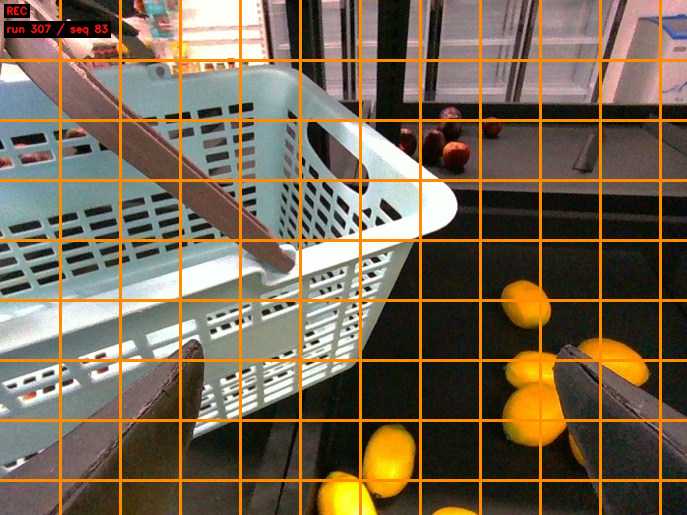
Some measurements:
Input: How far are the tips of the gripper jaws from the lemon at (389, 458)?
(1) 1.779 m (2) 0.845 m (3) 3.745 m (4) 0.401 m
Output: 4
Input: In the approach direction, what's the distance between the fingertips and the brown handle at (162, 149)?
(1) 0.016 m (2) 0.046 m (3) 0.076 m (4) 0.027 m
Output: 3
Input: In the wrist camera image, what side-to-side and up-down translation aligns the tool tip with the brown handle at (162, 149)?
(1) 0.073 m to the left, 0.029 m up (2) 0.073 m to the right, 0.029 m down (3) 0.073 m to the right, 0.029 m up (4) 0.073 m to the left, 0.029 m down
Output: 1
